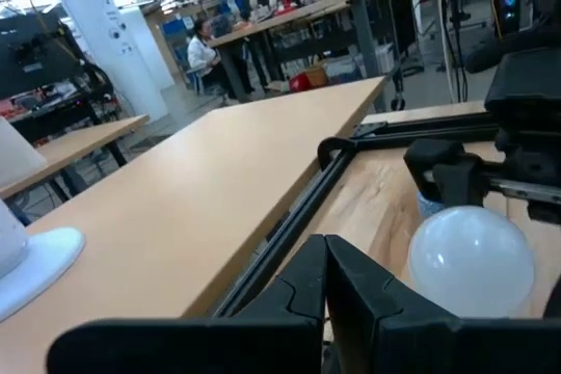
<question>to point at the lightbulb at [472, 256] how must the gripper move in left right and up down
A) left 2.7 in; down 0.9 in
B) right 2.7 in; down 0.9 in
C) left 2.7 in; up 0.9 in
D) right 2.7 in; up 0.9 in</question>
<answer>B)</answer>
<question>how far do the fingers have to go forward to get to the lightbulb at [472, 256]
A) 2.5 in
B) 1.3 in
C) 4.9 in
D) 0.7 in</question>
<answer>B)</answer>
